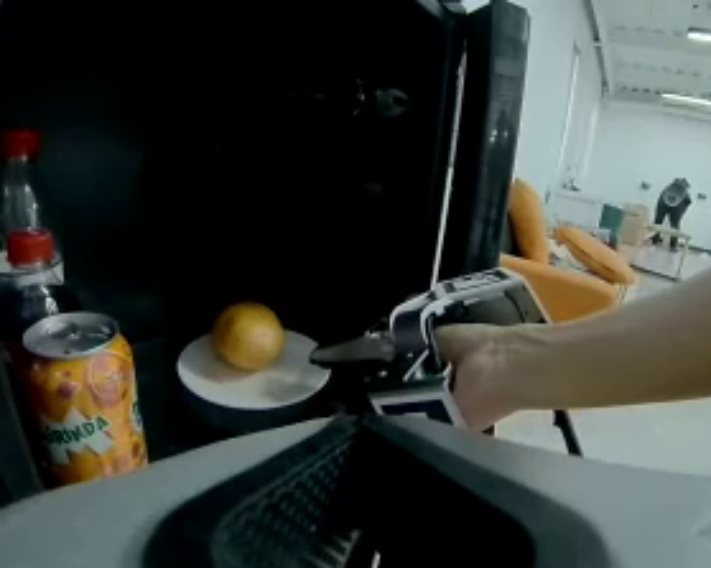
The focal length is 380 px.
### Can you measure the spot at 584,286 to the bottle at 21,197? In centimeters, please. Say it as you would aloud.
One hundred fifty-eight centimetres.

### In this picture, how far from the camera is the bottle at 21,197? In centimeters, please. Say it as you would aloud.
Twenty-one centimetres.

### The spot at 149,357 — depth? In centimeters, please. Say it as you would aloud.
Forty-two centimetres.

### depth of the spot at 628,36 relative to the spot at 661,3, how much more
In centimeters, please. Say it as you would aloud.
Seventy-nine centimetres.

